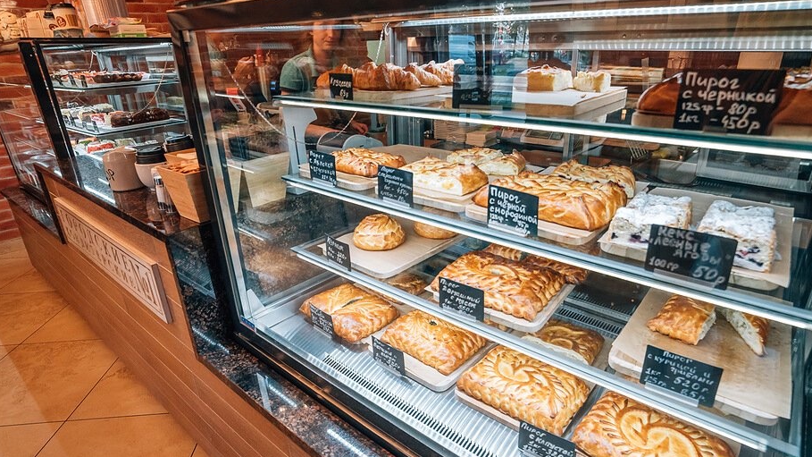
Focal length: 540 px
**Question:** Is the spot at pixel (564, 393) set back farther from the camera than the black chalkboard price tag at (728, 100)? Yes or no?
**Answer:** Yes

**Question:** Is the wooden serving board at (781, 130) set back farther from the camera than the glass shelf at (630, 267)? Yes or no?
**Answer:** No

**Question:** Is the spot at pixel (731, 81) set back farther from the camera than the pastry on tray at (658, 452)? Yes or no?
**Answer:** No

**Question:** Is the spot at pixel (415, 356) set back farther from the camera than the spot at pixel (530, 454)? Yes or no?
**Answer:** Yes

